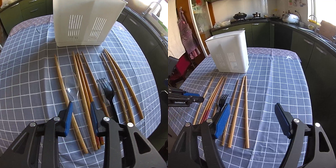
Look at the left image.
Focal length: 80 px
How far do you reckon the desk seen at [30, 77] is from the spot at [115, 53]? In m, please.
0.250
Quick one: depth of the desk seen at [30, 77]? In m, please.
0.149
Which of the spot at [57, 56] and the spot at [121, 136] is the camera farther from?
spot at [57, 56]
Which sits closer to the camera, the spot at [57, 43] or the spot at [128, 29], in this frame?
spot at [57, 43]
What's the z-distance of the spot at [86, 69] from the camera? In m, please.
0.183
